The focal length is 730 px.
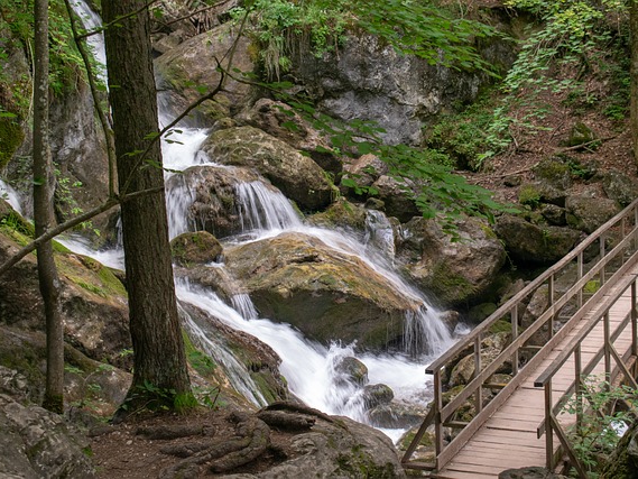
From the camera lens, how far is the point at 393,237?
1439 centimetres

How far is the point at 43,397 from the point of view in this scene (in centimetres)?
599

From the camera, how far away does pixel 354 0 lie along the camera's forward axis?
202 inches

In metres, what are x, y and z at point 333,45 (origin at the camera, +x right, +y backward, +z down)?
(0.36, -17.89, -4.76)

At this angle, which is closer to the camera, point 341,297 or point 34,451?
point 34,451

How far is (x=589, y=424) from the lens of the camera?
636 centimetres

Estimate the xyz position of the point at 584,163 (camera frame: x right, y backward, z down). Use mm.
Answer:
(5628, -15324, -1615)

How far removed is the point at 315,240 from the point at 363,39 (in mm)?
7602

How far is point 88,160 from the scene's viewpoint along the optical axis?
12.6 metres

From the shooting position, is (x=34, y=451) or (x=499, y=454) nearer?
(x=34, y=451)

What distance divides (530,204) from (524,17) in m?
7.08

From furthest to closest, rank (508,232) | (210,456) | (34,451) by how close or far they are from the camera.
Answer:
(508,232) > (210,456) > (34,451)

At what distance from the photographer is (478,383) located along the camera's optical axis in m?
7.08

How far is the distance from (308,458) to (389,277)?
29.4ft

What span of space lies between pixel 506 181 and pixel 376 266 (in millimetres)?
4126

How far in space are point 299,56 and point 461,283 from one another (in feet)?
25.0

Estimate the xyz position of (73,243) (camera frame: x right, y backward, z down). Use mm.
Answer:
(-3812, -11388, 70)

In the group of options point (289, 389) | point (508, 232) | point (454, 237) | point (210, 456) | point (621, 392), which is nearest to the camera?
point (210, 456)

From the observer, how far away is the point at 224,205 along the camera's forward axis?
13238 mm

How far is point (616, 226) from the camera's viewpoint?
14.3 metres

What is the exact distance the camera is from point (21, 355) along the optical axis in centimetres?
637

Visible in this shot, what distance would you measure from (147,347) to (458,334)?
851 centimetres

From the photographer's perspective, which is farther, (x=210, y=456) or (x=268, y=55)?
(x=268, y=55)
